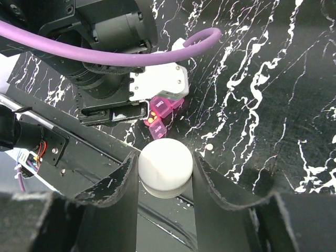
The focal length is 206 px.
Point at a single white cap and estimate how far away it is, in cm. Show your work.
Location: (166, 171)
Edges: (165, 138), (165, 198)
Size in pixels = 198 − 138 = 60 px
True size ≈ 4.0 cm
Depth = focal length × true size / size in pixels = 206 × 4.0 / 60 = 13.7 cm
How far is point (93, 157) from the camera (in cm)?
44.5
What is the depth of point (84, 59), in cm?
12.2
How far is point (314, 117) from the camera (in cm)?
30.5
